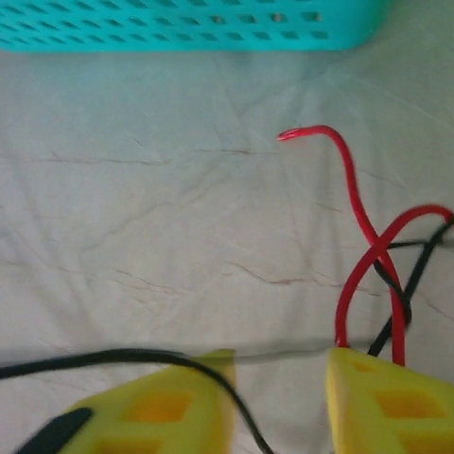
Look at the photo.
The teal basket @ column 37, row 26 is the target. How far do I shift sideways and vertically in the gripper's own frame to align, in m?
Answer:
0.094m left, then 0.080m up.
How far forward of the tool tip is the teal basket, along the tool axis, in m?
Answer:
About 0.094m.
